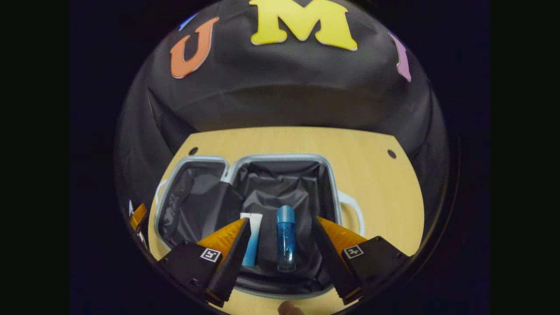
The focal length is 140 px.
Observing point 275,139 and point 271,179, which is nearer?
point 271,179

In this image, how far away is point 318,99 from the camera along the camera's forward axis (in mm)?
498

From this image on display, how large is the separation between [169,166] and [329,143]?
2.056 feet

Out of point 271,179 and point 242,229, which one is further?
point 271,179

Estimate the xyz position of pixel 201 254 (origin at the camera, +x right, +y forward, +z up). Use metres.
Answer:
(-0.050, 0.068, -0.062)

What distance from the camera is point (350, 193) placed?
0.34 m

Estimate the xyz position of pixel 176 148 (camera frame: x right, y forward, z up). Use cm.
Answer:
(-46.5, 53.1, 11.7)

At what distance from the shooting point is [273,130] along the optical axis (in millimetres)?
542

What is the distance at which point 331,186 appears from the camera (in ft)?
0.89

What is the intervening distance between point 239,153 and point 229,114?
216 mm

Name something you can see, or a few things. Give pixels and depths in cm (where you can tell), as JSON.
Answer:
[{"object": "white-and-blue tube", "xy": [254, 237]}, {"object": "white handle", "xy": [355, 214], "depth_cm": 29.9}, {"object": "open suitcase", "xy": [332, 183], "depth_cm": 27.0}, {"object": "desk", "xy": [376, 174], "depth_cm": 37.6}, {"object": "blue bottle", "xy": [286, 238]}]

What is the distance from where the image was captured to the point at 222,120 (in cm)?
53.3

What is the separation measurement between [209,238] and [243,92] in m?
0.56

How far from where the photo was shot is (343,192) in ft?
1.13

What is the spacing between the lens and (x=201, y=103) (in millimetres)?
437

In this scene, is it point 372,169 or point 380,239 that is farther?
point 372,169

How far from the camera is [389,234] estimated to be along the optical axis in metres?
0.25

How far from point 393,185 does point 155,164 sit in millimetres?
976
